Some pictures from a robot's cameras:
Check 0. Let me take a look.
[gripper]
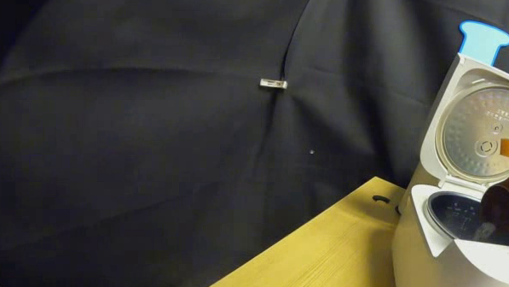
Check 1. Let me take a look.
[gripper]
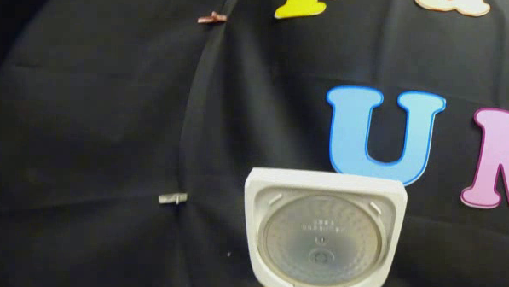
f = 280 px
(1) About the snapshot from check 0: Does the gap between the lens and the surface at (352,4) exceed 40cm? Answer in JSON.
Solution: {"result": true}
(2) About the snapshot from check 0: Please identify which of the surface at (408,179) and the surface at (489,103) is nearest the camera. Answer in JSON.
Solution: {"result": "surface at (489,103)"}
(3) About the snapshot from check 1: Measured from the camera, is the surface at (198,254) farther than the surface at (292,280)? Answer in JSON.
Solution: {"result": true}
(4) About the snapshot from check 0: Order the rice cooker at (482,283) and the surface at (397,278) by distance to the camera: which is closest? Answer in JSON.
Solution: {"result": "rice cooker at (482,283)"}
